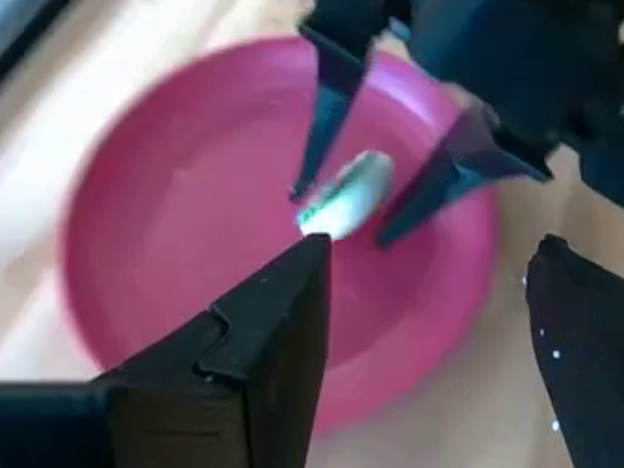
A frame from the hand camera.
### Determine whether the pink plate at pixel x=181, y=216 is positioned to the right of the gripper in the frame.
A. No
B. Yes
A

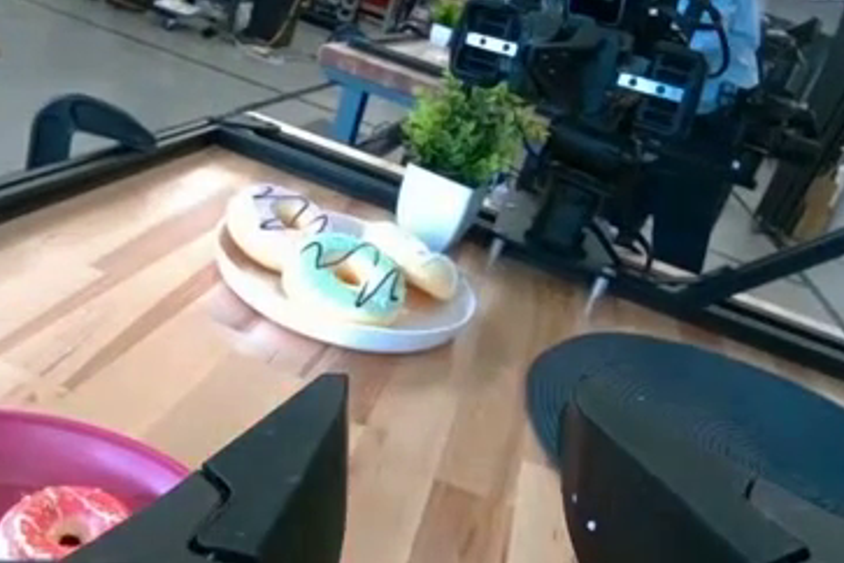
### Determine whether the pink plate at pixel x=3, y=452 is positioned to the right of the gripper in the frame.
A. No
B. Yes
A

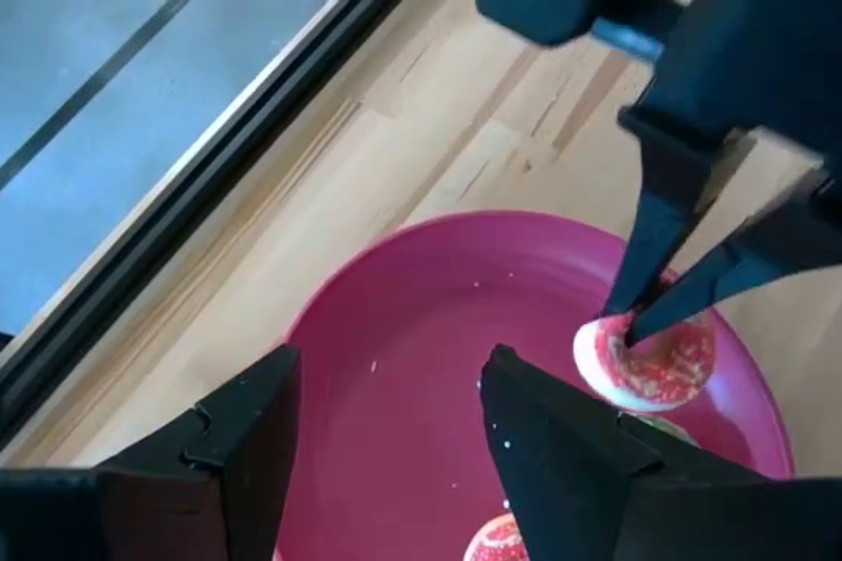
### Determine whether the pink plate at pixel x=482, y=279 is positioned to the right of the gripper in the frame.
A. Yes
B. No
A

